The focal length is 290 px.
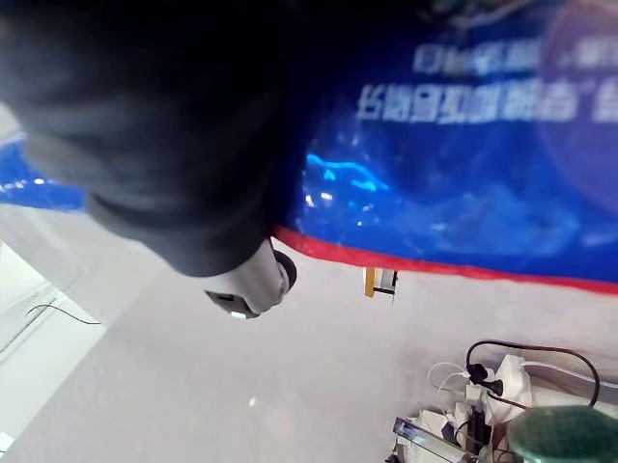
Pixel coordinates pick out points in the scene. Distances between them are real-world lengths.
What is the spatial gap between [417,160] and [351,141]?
0.049 feet

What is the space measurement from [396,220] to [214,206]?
1.60 inches

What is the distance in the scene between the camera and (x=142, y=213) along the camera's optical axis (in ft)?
0.193

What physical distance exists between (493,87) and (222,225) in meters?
0.060

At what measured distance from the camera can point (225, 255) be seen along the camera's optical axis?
0.232ft

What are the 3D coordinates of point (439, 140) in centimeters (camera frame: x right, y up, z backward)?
(2.8, 2.0, -5.9)

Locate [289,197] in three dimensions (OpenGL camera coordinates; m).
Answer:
(-0.003, 0.012, -0.077)

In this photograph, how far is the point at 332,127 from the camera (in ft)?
0.218

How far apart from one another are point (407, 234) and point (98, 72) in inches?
2.50

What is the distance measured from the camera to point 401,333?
2.580 ft

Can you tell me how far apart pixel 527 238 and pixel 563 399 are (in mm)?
809

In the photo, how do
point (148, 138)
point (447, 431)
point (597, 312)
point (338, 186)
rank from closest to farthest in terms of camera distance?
1. point (148, 138)
2. point (338, 186)
3. point (597, 312)
4. point (447, 431)

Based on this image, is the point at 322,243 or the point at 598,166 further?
the point at 322,243

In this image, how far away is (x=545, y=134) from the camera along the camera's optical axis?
2.11 inches

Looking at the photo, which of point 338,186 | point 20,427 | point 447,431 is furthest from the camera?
point 20,427

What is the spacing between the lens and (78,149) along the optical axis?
0.050 meters

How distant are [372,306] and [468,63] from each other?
734mm

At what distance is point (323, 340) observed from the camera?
968mm

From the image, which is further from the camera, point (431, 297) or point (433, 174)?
point (431, 297)

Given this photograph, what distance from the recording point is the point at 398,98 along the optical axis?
0.197ft

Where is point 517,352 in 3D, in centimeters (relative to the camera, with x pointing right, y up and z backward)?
(49.3, -25.6, -66.9)

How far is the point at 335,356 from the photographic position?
1.017 metres

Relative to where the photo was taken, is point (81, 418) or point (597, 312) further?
point (81, 418)
